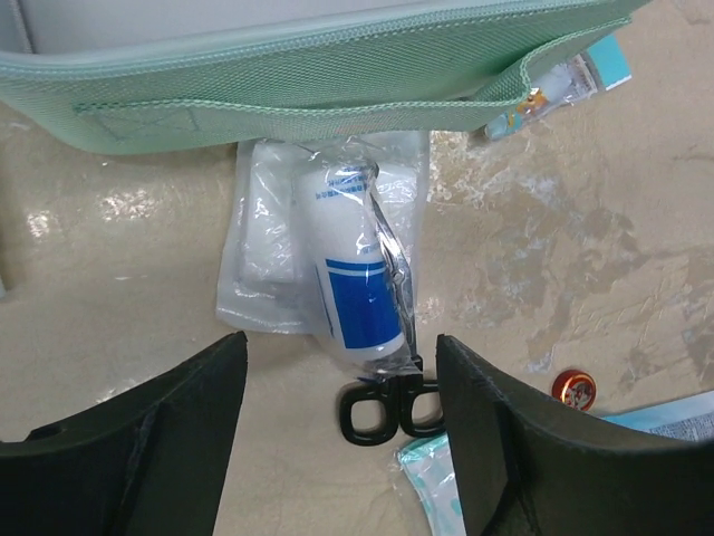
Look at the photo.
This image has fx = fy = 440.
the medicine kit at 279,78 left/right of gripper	Left
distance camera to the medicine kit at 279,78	13 cm
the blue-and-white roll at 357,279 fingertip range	4 cm
